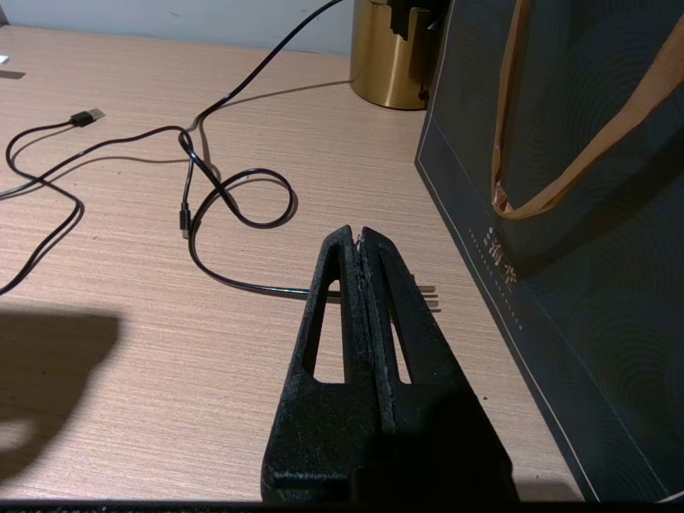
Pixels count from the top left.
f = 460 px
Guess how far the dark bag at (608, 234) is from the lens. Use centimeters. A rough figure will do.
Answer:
23 cm.
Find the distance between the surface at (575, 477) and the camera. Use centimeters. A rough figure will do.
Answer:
28 cm.
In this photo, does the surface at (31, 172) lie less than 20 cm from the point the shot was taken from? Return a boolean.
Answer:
False
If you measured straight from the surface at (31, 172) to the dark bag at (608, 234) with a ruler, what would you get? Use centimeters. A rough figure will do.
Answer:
47 cm.
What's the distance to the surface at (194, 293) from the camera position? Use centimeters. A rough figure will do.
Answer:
34 cm.
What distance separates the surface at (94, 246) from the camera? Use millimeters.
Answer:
362 mm.
